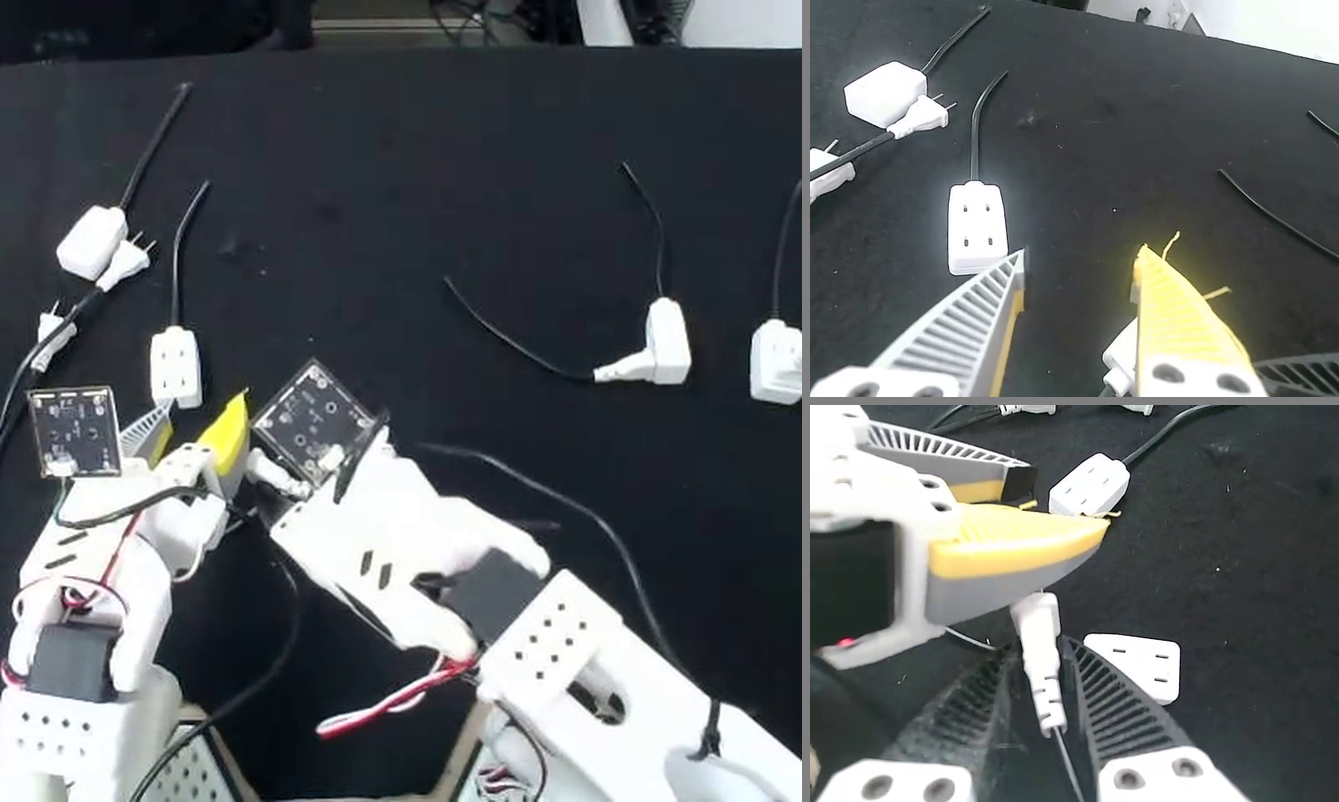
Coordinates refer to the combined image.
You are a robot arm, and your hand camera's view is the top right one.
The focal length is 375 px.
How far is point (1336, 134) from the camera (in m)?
0.367
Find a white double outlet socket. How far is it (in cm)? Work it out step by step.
Position in the image: (976, 226)
Edge pixels: (948, 228), (1006, 226)
Span in the image = sqrt((1006 - 948)**2 + (228 - 226)**2) = 58 px
Real span ~ 3.0 cm
Distance from the camera = focal length * real span / span in the image = 375 * 3.0 / 58 = 19.4 cm
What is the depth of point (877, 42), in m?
0.300
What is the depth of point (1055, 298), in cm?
20.9
